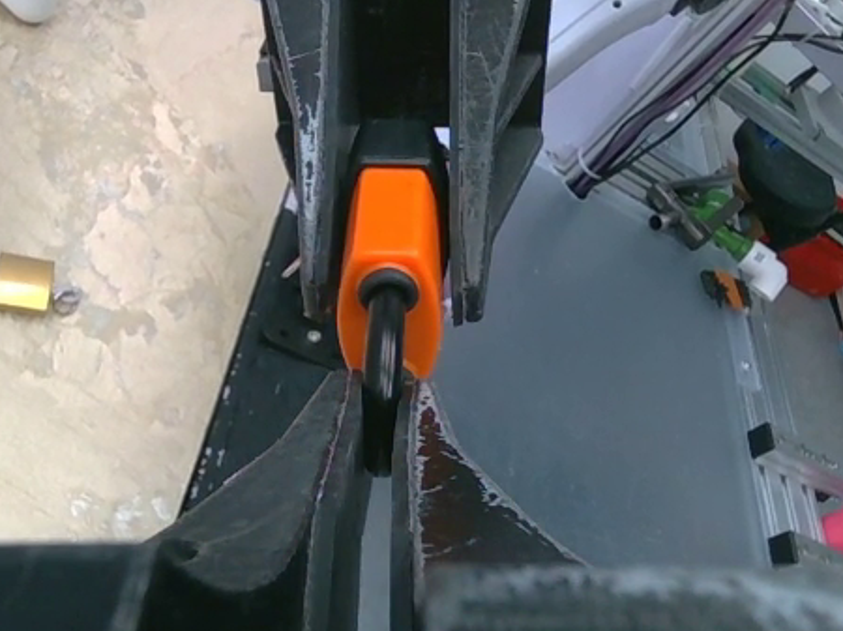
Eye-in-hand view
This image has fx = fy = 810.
Question: Which way should the end effector shift to line up with the brass padlock, left or right?
Answer: left

Question: How much more must the gripper move forward for its fingers to be level with the brass padlock? In meters, please. A rough figure will do.
Answer: 0.22 meters

